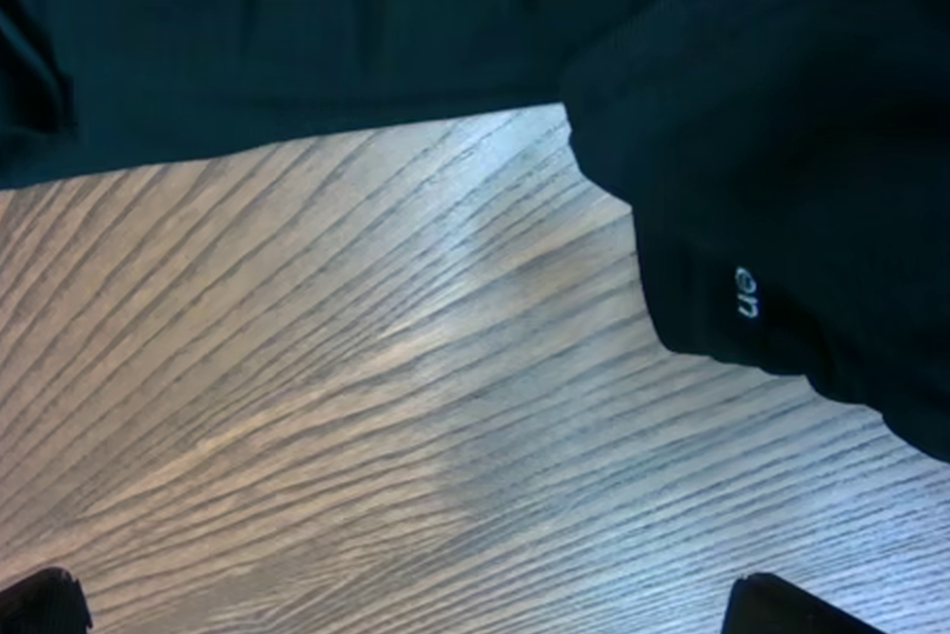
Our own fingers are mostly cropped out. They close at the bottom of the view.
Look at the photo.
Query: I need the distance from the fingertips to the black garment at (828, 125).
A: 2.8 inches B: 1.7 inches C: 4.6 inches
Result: C
